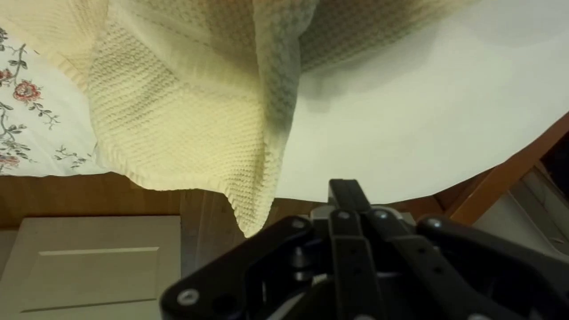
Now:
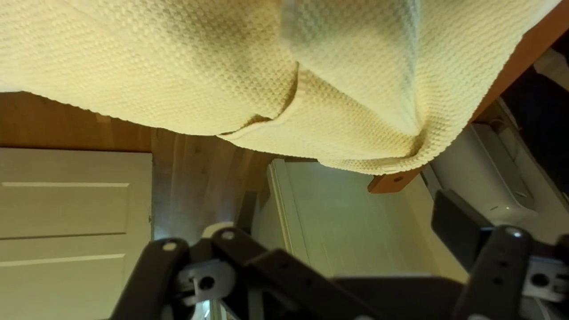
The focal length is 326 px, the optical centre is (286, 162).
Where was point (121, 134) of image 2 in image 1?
[152, 198]
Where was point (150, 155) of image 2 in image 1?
[178, 218]
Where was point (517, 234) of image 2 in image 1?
on the gripper
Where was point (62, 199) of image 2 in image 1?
[94, 267]
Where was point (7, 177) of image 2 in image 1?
[43, 246]
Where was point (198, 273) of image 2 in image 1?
on the gripper
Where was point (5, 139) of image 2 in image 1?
[44, 209]
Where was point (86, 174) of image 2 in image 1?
[117, 239]
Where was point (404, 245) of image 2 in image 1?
hidden
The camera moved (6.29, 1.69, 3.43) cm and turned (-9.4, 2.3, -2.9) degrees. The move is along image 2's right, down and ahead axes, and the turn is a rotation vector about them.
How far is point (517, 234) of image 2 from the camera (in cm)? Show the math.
Match in image 1: it moves with the camera, so can't triangulate
Depth by eye ≈ 11.3 cm
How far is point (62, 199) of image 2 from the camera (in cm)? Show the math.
Match in image 1: (94, 267)
Lens distortion: small
With the camera's turn undone = (94, 267) rotated by (9.4, -2.3, 2.9) degrees = (80, 202)
Parallax in x = 80 - 62 = 18 px
Pixels from centre = 80 - 286 = -206 px
Depth = (focal length * move right - pixels from centre * move ahead) / parallax = (326 * 6.29 - (-206) * 3.43) / 18 = (2050.54 - (-706.58)) / 18 = 2757.12 / 18 = 153.2 cm
